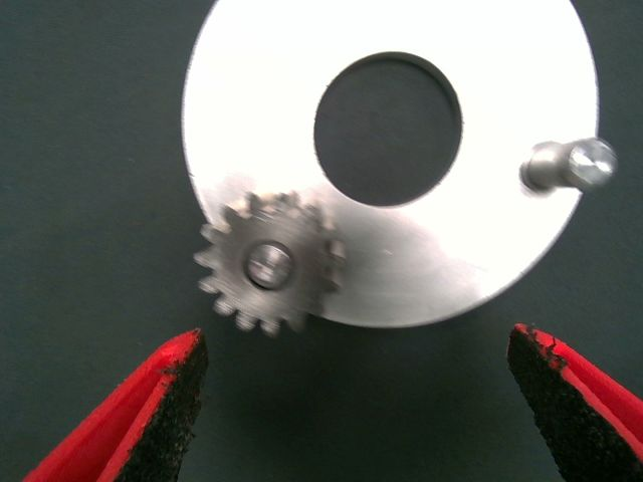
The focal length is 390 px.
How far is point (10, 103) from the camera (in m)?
0.138
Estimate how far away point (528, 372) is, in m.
0.090
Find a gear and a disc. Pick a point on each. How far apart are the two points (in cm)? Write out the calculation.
Gear: pixel (275, 256), depth ≈ 11.3 cm
Disc: pixel (432, 256), depth ≈ 13.8 cm
Gap in the image plane ≈ 5.3 cm
Depth gap = 13.8 − 11.3 = 2.5 cm
Distance = √(gap in the image plane² + depth gap²) = √(5.3² + 2.5²) = 5.9 cm
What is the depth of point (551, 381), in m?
0.081
